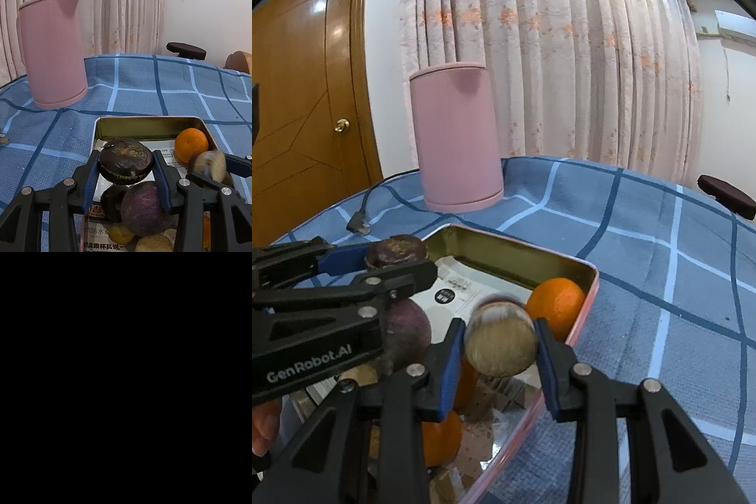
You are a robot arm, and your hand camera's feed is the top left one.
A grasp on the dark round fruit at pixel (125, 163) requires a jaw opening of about 1.6 inches.
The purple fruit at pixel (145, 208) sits 3.3 inches from the camera.
